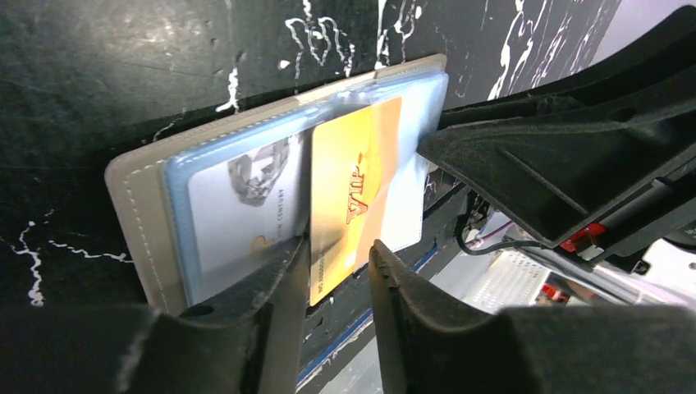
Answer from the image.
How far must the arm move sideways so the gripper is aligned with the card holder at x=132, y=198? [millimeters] left 51 mm
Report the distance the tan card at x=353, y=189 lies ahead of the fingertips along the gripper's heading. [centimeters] about 1.8 cm
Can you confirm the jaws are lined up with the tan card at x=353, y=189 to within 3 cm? yes
